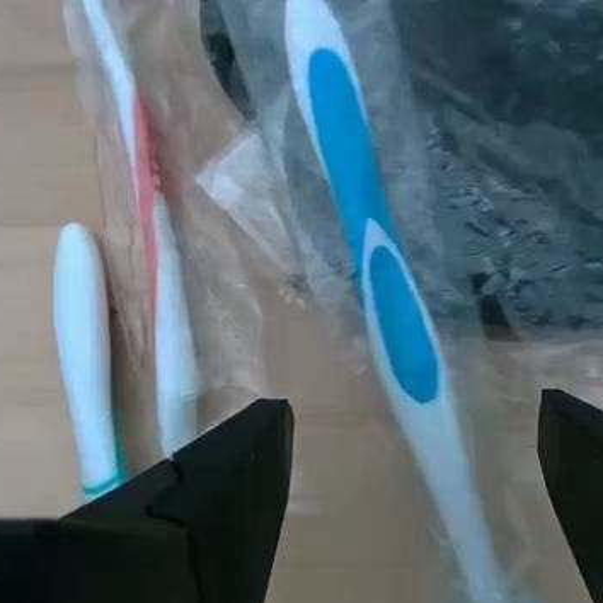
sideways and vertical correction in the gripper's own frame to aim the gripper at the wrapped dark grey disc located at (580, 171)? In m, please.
Right 0.039 m, then up 0.043 m.

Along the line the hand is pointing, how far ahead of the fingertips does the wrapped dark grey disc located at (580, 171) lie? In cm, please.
3.2 cm.

